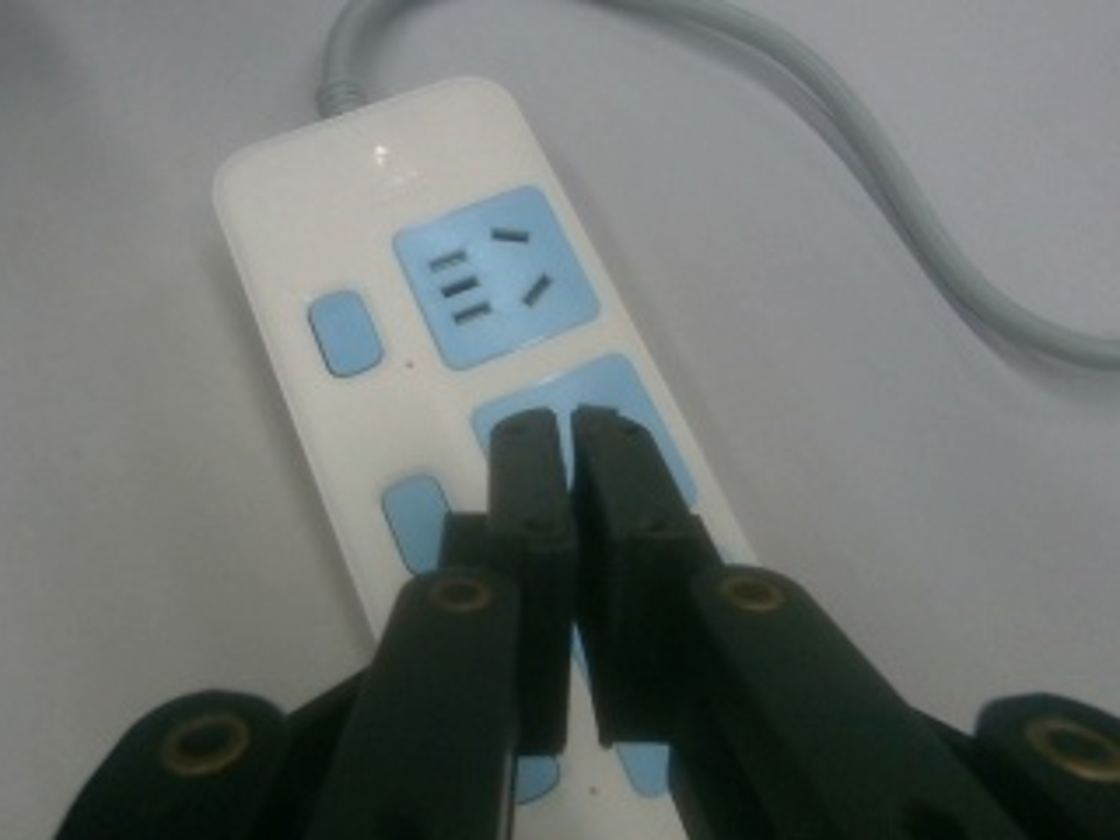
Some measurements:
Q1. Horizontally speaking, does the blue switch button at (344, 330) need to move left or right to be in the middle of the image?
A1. right

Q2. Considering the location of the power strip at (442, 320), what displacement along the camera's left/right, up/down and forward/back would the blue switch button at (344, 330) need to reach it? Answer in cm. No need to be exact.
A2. right 2 centimetres / up 0 centimetres / forward 0 centimetres

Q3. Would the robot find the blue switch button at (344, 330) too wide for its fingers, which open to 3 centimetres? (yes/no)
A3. no

